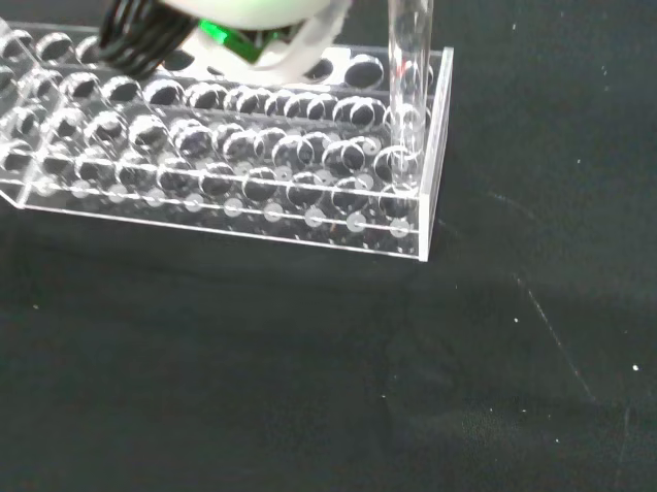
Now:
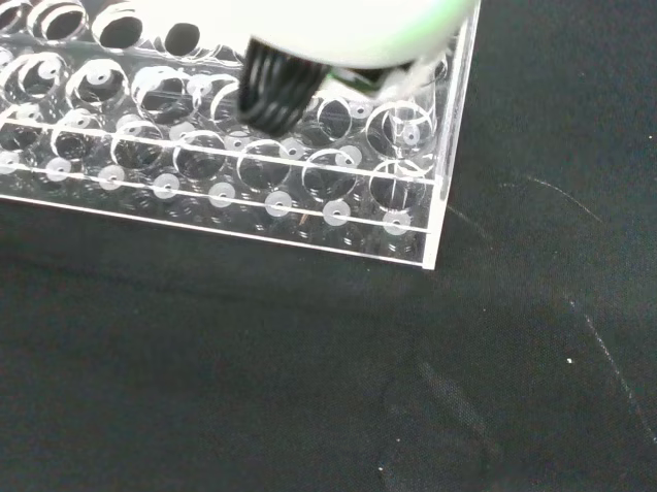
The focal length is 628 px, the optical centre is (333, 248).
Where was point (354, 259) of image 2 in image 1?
[369, 255]
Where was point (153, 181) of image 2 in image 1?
[224, 203]
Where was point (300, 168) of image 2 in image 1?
[330, 192]
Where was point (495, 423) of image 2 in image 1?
[463, 363]
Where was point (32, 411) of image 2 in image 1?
[145, 362]
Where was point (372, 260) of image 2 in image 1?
[383, 255]
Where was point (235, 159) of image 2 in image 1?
[284, 187]
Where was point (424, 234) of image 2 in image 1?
[417, 234]
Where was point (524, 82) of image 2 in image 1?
[488, 125]
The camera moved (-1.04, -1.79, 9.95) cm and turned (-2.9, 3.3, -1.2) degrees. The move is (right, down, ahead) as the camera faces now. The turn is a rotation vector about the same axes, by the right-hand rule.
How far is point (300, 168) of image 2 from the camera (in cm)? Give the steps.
In image 1: (330, 192)
Lens distortion: small
With the camera's turn undone = (330, 192) rotated by (2.9, -3.3, 1.2) degrees = (295, 159)
Shift in y = 159 - 168 = -9 px, too small to triangulate
Estimated depth ~ 25.3 cm
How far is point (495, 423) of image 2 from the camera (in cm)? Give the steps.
In image 1: (463, 363)
Lens distortion: small
With the camera's turn undone = (463, 363) rotated by (2.9, -3.3, 1.2) degrees = (423, 332)
Shift in y = 332 - 423 = -91 px
Pixels from centre = 332 - 248 = 84 px
Depth = (focal length * move down - pixels from centre * move ahead) / shift = (628 * (-1.79) - 84 * 9.95) / (-91) = (-1124.12 - 835.8) / (-91) = -1959.92 / (-91) = 21.5 cm
